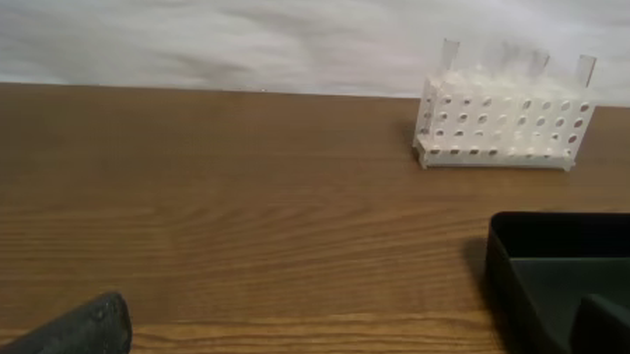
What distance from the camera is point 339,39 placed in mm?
594

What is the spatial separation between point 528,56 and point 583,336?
0.62 metres

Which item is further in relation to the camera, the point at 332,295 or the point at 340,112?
the point at 340,112

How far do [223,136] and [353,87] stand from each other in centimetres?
21.1

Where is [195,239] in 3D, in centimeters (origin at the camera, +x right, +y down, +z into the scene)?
(-9.5, 5.0, 37.2)

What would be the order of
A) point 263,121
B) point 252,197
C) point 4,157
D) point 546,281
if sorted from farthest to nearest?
1. point 263,121
2. point 4,157
3. point 252,197
4. point 546,281

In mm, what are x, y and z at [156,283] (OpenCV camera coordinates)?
(-111, 75, 332)

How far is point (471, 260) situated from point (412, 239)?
51mm

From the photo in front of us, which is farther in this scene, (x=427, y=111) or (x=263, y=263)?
(x=427, y=111)

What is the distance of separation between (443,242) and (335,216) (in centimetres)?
9.7

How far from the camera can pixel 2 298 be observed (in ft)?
1.03

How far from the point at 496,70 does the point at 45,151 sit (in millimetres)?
566

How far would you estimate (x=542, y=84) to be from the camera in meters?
0.47

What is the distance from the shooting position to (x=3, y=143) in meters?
0.48

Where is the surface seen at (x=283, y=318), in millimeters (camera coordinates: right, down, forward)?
(-20, 95, 311)

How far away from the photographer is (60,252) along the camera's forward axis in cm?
35.4

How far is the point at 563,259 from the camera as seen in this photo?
14.57 inches

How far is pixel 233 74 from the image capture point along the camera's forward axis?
2.015 ft

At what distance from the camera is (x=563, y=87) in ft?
1.54

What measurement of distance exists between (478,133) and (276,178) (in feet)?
0.72

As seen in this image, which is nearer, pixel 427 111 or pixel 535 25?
pixel 427 111

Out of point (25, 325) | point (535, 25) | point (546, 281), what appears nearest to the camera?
point (25, 325)

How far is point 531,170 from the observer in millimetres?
498
